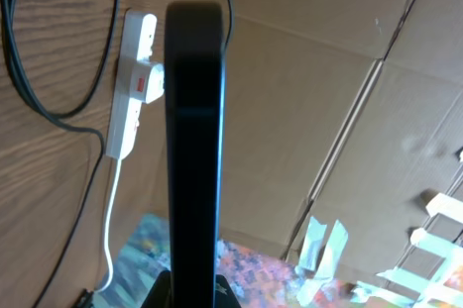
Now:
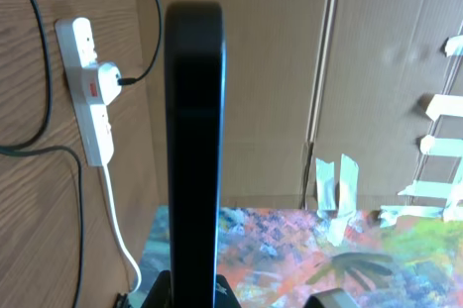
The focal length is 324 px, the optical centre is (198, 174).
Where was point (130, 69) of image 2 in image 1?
hidden
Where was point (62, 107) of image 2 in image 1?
[105, 91]
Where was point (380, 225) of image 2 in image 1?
[350, 299]
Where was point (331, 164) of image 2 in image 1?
[323, 226]
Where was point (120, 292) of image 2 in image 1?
[87, 288]
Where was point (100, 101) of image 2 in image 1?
[142, 97]
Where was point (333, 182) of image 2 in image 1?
[320, 244]
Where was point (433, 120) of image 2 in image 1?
[430, 215]
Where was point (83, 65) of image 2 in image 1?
[138, 59]
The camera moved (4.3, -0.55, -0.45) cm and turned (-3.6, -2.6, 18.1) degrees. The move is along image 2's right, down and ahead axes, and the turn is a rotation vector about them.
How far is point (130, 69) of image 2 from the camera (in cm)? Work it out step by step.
Same point in image 1: hidden, so can't triangulate
Depth ≈ 68.5 cm
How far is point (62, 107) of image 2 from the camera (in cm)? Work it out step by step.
Same point in image 1: (105, 91)
Lens distortion: small
Corrected for the turn = (105, 91) rotated by (3.6, 2.6, -18.1) degrees = (95, 102)
Parallax in x = 95 - 62 = 33 px
Pixels from centre = 95 - 198 = -103 px
Depth = (focal length · move right - pixels from centre · move ahead) / parallax = (324 · 4.3 - (-103) · (-0.45)) / 33 = (1393.2 - 46.35) / 33 = 1346.85 / 33 = 40.8 cm
